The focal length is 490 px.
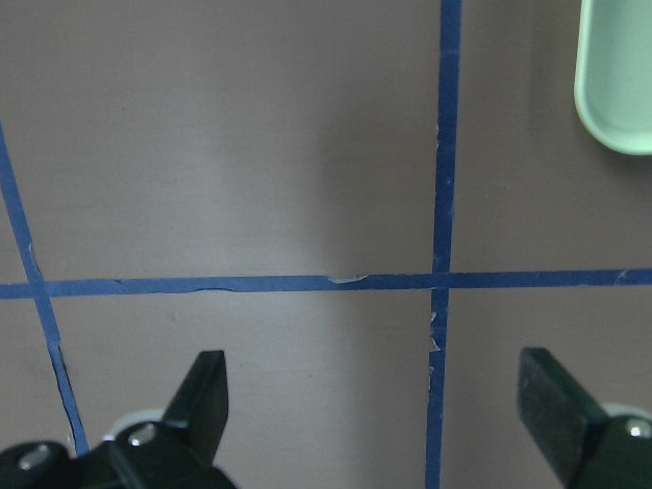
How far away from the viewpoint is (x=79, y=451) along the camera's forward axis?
33.8cm

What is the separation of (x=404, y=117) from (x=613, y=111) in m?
0.102

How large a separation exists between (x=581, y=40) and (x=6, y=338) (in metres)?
0.365

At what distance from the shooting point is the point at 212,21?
0.238 m

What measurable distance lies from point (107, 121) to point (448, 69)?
0.177 m

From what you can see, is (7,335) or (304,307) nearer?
(304,307)

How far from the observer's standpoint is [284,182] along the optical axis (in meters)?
0.263

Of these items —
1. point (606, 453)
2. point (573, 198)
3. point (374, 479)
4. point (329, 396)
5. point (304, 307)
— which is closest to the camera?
point (606, 453)

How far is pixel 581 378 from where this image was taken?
293 mm

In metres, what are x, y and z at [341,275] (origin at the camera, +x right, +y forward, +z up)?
(0.009, 0.279, -0.018)

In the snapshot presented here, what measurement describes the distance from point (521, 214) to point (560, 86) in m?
0.067

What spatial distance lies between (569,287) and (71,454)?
0.342m

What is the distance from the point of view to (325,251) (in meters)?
0.274

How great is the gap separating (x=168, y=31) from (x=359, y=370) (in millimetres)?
216

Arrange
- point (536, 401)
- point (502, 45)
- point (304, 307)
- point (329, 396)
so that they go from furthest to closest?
point (329, 396)
point (304, 307)
point (502, 45)
point (536, 401)

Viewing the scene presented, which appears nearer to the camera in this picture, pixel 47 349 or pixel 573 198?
pixel 573 198

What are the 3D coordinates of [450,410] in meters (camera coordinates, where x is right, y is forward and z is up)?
(0.079, 0.306, -0.105)

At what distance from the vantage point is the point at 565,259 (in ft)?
0.876

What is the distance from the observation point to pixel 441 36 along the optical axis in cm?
23.3

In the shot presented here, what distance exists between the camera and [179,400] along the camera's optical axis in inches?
4.55

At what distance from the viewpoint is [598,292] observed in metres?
0.273

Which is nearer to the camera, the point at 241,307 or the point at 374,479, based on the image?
the point at 241,307

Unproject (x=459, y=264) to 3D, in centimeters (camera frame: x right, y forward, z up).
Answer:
(7.5, 27.2, -1.1)
